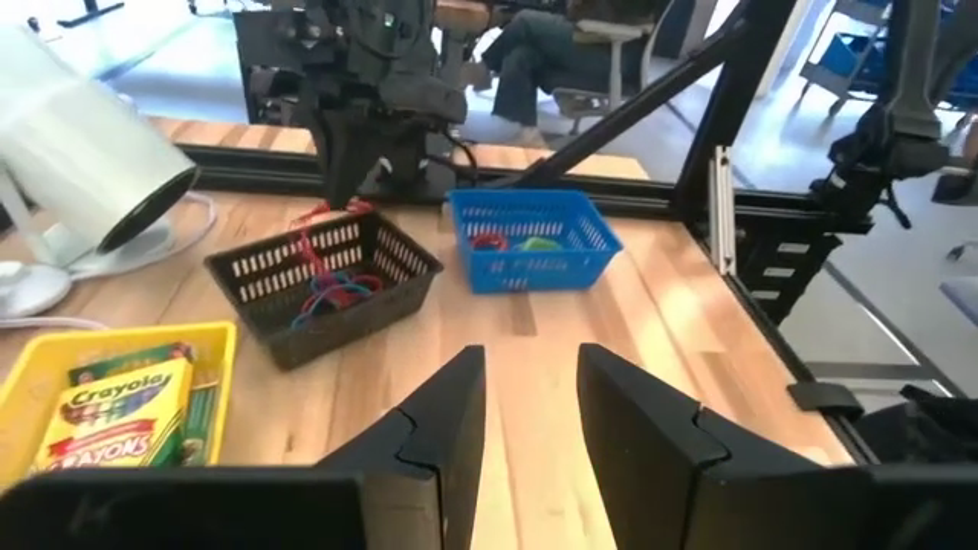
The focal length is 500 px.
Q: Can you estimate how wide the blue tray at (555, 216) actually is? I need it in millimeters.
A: About 157 millimeters
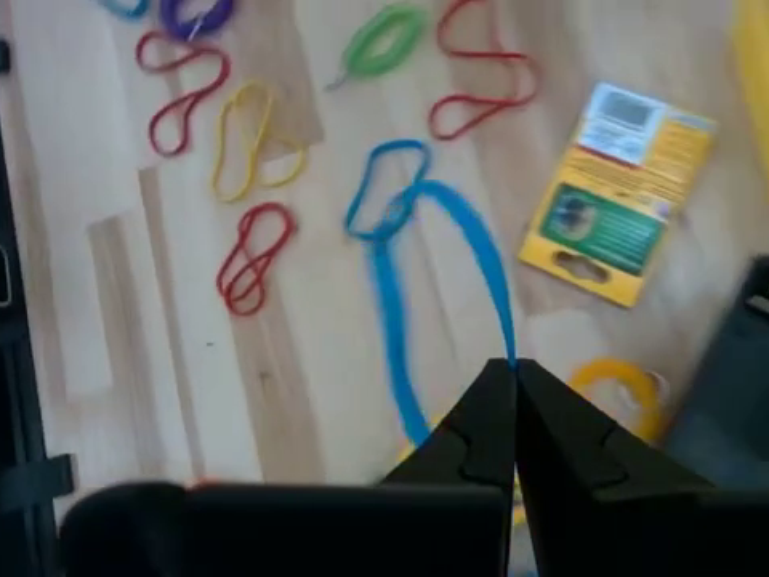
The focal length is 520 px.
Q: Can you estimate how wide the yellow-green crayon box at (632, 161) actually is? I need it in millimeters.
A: About 68 millimeters
